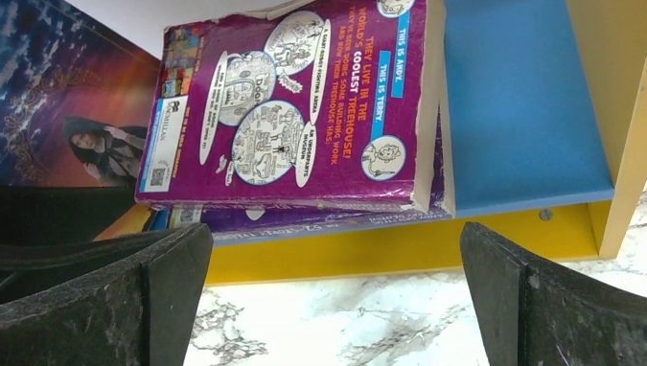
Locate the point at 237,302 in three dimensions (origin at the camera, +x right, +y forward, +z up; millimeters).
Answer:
(-90, 446, -126)

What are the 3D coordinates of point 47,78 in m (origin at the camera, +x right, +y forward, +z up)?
(-0.184, 0.288, 0.070)

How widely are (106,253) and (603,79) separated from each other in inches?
9.25

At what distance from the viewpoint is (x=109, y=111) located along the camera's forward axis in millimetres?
310

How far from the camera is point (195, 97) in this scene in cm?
28.2

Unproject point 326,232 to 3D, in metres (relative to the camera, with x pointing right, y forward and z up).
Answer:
(0.002, 0.257, -0.030)

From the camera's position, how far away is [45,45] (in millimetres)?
288

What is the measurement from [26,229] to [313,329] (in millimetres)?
240

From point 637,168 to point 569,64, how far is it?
80 mm

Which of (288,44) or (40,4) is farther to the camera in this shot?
(40,4)

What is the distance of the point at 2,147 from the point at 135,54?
0.106 m

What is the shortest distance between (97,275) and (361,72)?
0.161 meters

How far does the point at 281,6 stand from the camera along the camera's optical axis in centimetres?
25.8

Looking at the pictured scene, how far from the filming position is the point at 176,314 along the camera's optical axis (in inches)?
4.86

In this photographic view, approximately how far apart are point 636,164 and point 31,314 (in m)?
0.199

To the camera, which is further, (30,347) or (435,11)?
(435,11)

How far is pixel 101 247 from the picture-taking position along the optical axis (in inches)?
7.68

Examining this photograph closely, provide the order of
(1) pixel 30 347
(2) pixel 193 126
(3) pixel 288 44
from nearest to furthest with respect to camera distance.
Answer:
(1) pixel 30 347
(3) pixel 288 44
(2) pixel 193 126

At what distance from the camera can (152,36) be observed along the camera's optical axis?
1.859 ft

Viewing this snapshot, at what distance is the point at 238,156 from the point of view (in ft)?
0.813

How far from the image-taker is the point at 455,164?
0.229 m

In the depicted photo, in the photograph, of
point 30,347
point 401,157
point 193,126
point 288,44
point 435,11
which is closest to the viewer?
point 30,347

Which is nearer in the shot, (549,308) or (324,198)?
(549,308)
